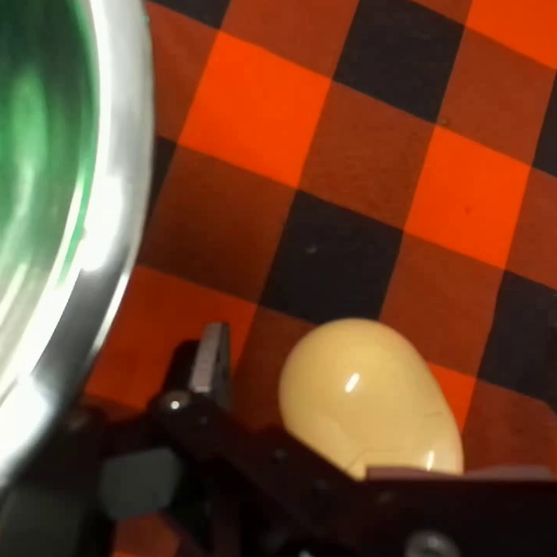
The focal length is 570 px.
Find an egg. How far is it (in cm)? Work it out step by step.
Location: (369, 394)
Endpoints: (278, 400), (445, 396)
Span in the image = √((445 − 278)² + (400 − 396)²) = 167 px
Real span ≈ 4.7 cm
Depth = focal length × real span ÷ span in the image = 570 × 4.7 ÷ 167 = 16.0 cm
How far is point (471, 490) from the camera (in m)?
0.094
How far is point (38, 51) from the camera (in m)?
0.128
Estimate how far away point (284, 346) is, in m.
0.183
